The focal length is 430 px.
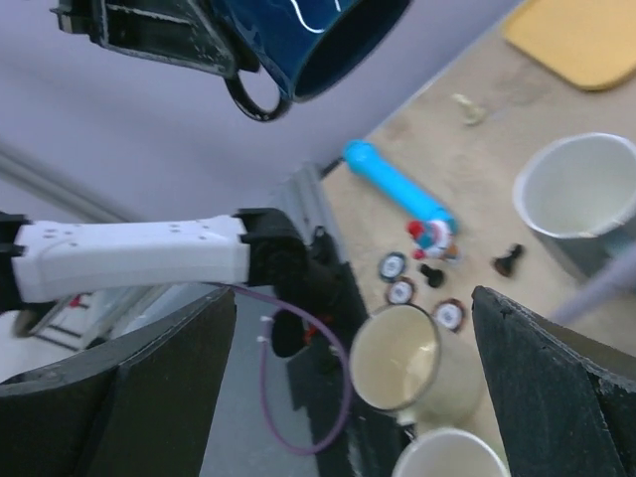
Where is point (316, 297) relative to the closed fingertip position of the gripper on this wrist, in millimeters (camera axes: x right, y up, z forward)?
(-12, -41, 361)

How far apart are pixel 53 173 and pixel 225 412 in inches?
17.70

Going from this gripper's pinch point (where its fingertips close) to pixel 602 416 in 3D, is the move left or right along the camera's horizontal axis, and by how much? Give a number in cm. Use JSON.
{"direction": "right", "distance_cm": 3.5}

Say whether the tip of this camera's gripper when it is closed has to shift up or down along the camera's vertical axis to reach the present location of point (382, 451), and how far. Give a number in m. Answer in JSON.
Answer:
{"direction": "down", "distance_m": 0.171}

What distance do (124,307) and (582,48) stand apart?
1024 mm

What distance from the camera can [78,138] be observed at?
0.670 meters

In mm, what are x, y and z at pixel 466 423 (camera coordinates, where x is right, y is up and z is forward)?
(127, -158, 355)

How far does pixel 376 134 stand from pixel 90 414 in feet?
2.100

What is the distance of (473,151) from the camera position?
507 millimetres

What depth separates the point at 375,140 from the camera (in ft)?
2.165

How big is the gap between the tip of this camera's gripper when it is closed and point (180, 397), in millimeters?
62

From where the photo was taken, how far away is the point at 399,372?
412 mm

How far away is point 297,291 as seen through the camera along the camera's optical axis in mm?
488

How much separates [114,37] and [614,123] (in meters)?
0.425

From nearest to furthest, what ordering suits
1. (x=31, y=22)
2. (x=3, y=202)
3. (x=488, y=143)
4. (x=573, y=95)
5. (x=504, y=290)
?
(x=504, y=290) < (x=573, y=95) < (x=488, y=143) < (x=31, y=22) < (x=3, y=202)

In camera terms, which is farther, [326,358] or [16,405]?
[326,358]

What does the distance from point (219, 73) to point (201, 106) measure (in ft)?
1.457

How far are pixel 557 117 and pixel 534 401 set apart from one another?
1.455 feet

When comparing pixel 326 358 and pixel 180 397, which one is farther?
pixel 326 358

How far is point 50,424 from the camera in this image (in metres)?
0.061

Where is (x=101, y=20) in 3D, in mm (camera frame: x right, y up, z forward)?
(-123, 124, 257)

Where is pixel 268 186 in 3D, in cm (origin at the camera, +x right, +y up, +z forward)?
(-8.5, 9.2, 77.7)

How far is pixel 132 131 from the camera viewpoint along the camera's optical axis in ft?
2.220

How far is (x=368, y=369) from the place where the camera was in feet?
1.222

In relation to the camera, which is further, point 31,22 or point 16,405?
point 31,22

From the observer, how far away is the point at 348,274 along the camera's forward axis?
0.548 meters

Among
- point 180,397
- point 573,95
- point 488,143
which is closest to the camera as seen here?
point 180,397
